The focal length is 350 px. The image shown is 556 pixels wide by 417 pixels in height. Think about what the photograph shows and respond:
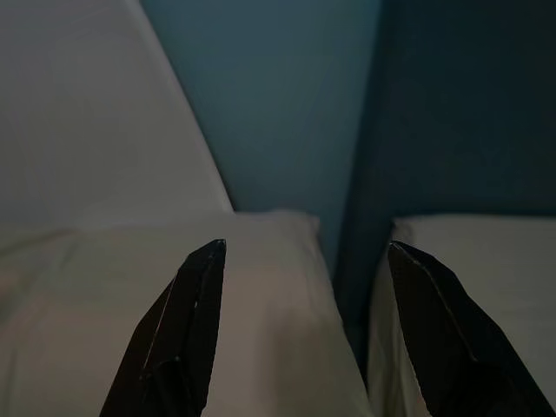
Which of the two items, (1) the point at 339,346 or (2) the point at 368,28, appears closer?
(1) the point at 339,346

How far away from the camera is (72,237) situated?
1.491ft

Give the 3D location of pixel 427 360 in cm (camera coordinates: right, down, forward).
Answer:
(3.6, 3.7, 8.3)

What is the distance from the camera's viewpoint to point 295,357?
1.042 feet

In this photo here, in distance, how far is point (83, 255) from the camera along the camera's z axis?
0.43 meters

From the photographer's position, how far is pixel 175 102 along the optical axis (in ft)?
1.51

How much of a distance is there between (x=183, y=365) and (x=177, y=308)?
1.2cm

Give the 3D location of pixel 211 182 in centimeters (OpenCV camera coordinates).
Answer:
(-9.8, -3.4, 51.8)

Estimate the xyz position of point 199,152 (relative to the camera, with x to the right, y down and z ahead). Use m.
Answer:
(-0.111, -0.075, 0.496)

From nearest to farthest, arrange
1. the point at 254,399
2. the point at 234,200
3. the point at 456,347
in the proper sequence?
1. the point at 456,347
2. the point at 254,399
3. the point at 234,200

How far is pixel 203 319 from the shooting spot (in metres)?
0.08

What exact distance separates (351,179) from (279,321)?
0.837 feet

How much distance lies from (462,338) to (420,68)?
39.2 cm

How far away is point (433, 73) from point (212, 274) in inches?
15.69

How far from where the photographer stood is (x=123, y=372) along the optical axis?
0.218 feet

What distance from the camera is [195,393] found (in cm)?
7.5

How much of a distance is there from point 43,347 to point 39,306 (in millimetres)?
52

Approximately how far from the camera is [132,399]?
6.1 cm

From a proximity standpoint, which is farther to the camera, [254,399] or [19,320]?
[19,320]

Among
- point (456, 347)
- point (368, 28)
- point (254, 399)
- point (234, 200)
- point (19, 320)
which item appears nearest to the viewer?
point (456, 347)

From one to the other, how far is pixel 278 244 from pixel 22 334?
0.28 meters

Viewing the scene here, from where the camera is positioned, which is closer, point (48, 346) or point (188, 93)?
point (48, 346)

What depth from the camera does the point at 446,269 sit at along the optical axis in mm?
91
